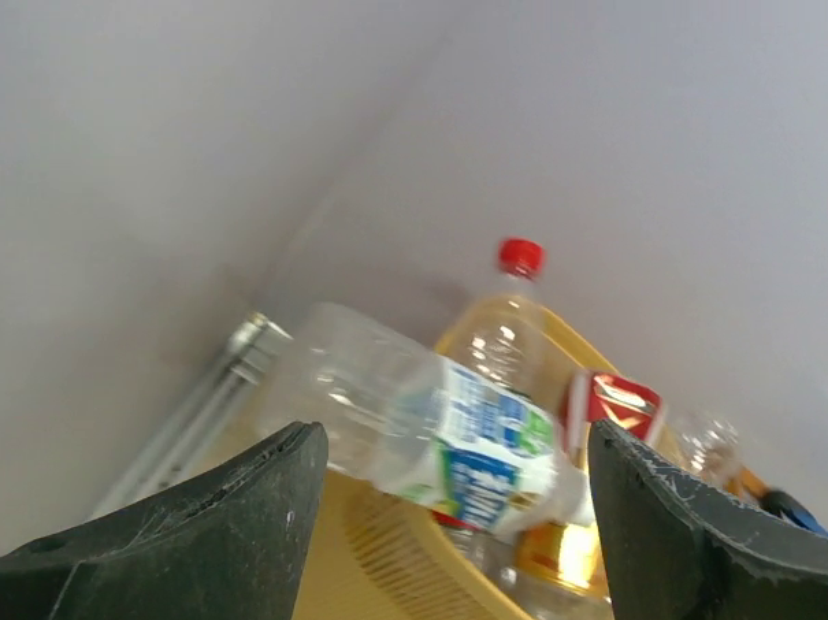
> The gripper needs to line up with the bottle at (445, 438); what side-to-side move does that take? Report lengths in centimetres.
left: 1.1 cm
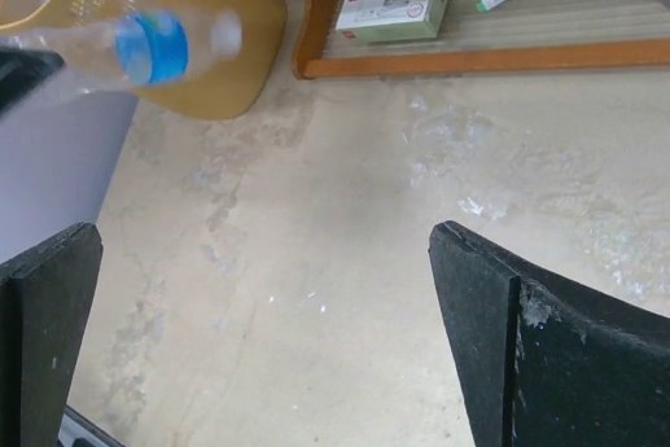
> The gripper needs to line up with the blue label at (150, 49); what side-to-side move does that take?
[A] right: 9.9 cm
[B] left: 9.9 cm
B
